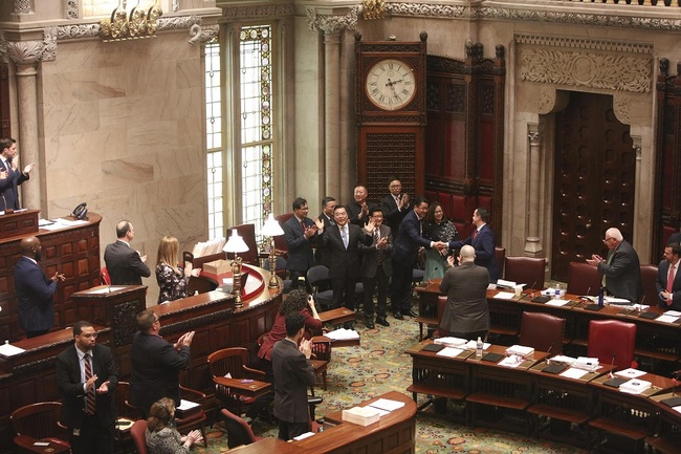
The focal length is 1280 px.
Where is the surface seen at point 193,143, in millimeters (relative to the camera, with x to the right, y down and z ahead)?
(-1947, -1109, 16891)

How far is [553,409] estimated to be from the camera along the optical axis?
1269 centimetres

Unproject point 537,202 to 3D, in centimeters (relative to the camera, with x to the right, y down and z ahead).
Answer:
(281, -34, 1814)

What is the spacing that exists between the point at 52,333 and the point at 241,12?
7407mm

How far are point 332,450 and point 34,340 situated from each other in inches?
130

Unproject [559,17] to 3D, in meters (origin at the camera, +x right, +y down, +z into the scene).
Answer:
(2.96, -2.82, 17.20)

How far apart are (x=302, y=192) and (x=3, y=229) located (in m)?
6.45

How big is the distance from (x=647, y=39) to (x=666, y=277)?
3.57m

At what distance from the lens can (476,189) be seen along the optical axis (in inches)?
736

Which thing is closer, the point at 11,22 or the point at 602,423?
the point at 602,423

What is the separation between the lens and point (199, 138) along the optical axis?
17.0 meters

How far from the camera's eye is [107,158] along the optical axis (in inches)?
620

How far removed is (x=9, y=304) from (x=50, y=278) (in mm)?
601

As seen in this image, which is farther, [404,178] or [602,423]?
[404,178]

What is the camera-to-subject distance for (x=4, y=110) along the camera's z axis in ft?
48.2

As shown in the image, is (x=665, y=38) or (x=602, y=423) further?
(x=665, y=38)

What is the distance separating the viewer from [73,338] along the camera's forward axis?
11828 millimetres

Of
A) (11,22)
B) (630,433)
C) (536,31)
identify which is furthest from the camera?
(536,31)

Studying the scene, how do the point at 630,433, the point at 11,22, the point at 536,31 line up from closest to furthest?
the point at 630,433 < the point at 11,22 < the point at 536,31

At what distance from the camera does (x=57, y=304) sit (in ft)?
46.9

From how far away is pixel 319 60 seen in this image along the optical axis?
1866 cm

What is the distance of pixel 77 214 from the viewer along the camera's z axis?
14.7 m

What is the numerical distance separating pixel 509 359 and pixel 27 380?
4.77 meters
